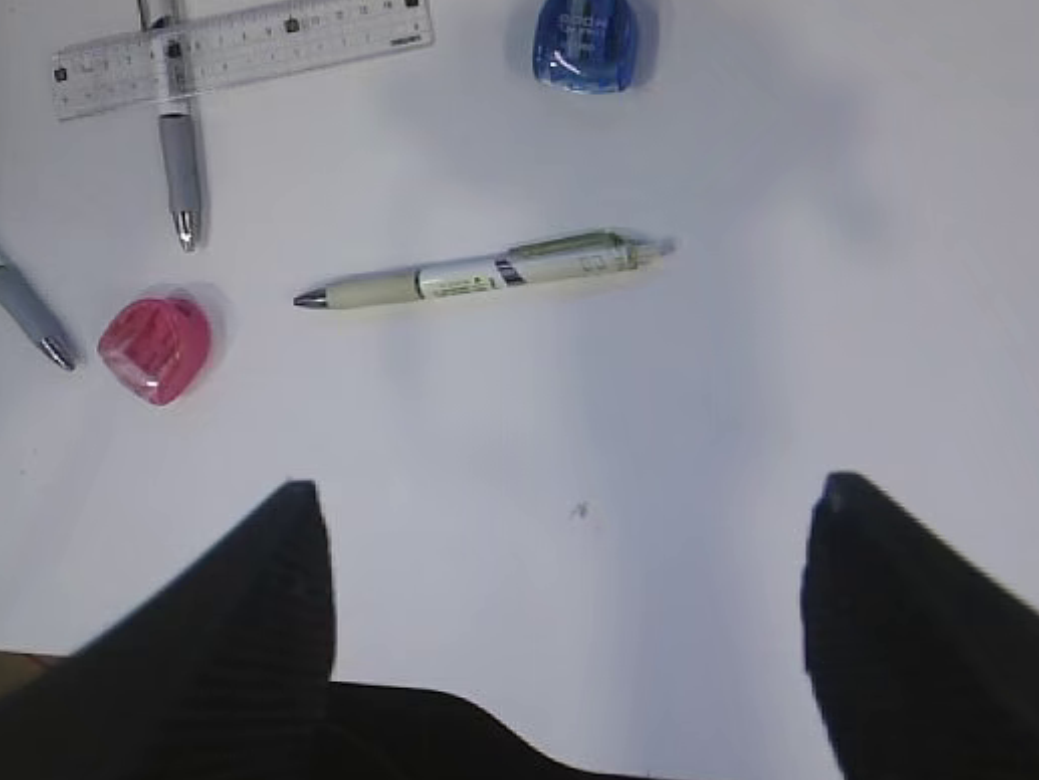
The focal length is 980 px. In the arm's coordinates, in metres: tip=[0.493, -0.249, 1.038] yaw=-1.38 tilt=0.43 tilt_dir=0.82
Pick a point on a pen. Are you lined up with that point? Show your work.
Pen: pixel (591, 254)
Going straight down, the gripper lands at: (723, 310)
Error right in the image: about -0.047 m
Error up in the image: about 0.020 m
Image right, in the arm's axes = (cos(yaw), sin(yaw)) = (cos(-1.38), sin(-1.38)) = (0.190, -0.982)
Image up, in the arm's axes = (-sin(yaw), cos(yaw)) = (0.982, 0.190)
Move = error right * image right + error up * image up = -0.047 * (0.190, -0.982) + 0.020 * (0.982, 0.190) = (0.011, 0.050) m
Target = tip + move = (0.493, -0.249) + (0.011, 0.050) = (0.504, -0.199) m
Length of the move = sqrt(0.011^2 + 0.050^2) = 0.051 m
Lined up (within 0.02 m)? 0.051 >= 0.02, so no
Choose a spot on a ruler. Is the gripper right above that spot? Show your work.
Ruler: pixel (372, 19)
Going straight down, the gripper lands at: (723, 310)
Error right in the image: about -0.139 m
Error up in the image: about 0.112 m
Image right, in the arm's axes = (cos(yaw), sin(yaw)) = (cos(-1.38), sin(-1.38)) = (0.190, -0.982)
Image up, in the arm's axes = (-sin(yaw), cos(yaw)) = (0.982, 0.190)
Move = error right * image right + error up * image up = -0.139 * (0.190, -0.982) + 0.112 * (0.982, 0.190) = (0.084, 0.158) m
Target = tip + move = (0.493, -0.249) + (0.084, 0.158) = (0.577, -0.091) m
Length of the move = sqrt(0.084^2 + 0.158^2) = 0.179 m
Lined up (within 0.02 m)? 0.179 >= 0.02, so no
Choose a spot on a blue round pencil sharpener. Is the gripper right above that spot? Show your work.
Blue round pencil sharpener: pixel (587, 33)
Going straight down, the gripper lands at: (723, 310)
Error right in the image: about -0.048 m
Error up in the image: about 0.100 m
Image right, in the arm's axes = (cos(yaw), sin(yaw)) = (cos(-1.38), sin(-1.38)) = (0.190, -0.982)
Image up, in the arm's axes = (-sin(yaw), cos(yaw)) = (0.982, 0.190)
Move = error right * image right + error up * image up = -0.048 * (0.190, -0.982) + 0.100 * (0.982, 0.190) = (0.089, 0.066) m
Target = tip + move = (0.493, -0.249) + (0.089, 0.066) = (0.582, -0.183) m
Length of the move = sqrt(0.089^2 + 0.066^2) = 0.111 m
Lined up (within 0.02 m)? 0.111 >= 0.02, so no
